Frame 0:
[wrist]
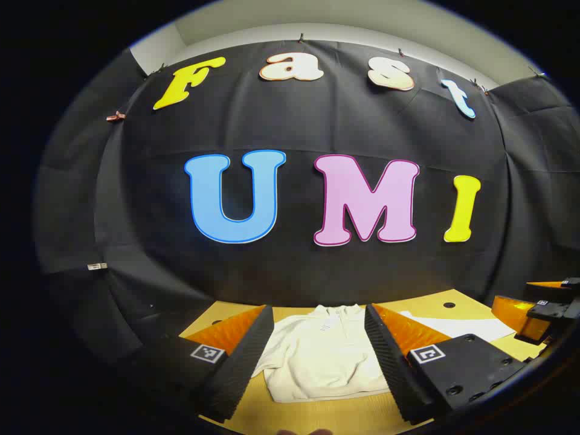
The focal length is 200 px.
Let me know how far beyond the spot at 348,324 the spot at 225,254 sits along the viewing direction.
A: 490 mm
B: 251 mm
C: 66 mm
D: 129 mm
D
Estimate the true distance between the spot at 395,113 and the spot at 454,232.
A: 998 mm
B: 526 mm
B
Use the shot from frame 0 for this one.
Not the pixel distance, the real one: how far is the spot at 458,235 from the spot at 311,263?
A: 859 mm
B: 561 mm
B
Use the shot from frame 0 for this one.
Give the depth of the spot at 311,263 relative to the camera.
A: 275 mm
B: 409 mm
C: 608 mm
C
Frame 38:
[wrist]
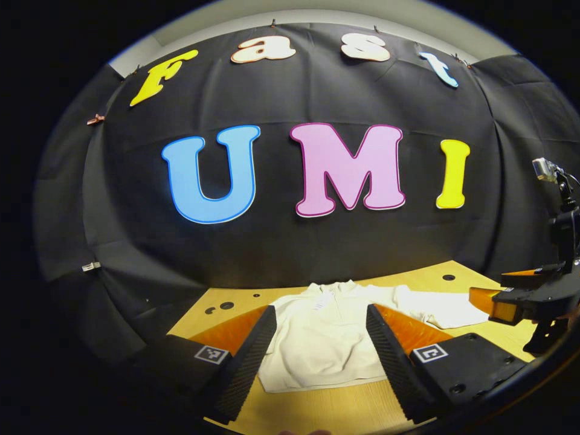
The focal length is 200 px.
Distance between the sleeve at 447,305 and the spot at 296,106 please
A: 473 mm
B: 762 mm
B
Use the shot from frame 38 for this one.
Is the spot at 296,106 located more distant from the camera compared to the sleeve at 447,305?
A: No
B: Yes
B
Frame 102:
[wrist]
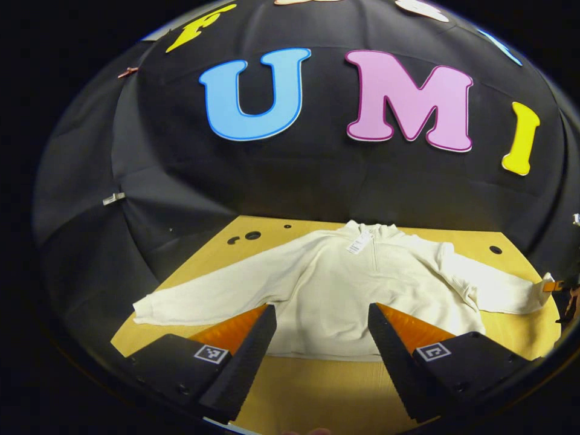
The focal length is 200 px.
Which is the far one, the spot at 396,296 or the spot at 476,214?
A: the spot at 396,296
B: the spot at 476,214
B
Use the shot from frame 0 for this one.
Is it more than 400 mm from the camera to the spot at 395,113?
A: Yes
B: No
A
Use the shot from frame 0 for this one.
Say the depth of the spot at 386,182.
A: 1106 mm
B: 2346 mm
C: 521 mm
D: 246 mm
C
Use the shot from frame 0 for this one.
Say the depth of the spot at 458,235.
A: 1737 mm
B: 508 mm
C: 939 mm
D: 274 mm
B
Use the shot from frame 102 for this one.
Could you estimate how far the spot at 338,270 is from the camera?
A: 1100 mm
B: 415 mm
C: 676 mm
B
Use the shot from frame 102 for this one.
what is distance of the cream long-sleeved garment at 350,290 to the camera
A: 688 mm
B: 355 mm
B
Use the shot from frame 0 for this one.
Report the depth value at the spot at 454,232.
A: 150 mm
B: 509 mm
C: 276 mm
B
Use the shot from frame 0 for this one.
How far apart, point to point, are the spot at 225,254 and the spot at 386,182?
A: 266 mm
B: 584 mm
B
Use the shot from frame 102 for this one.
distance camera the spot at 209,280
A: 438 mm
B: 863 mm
A
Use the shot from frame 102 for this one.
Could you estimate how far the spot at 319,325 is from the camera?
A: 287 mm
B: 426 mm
A
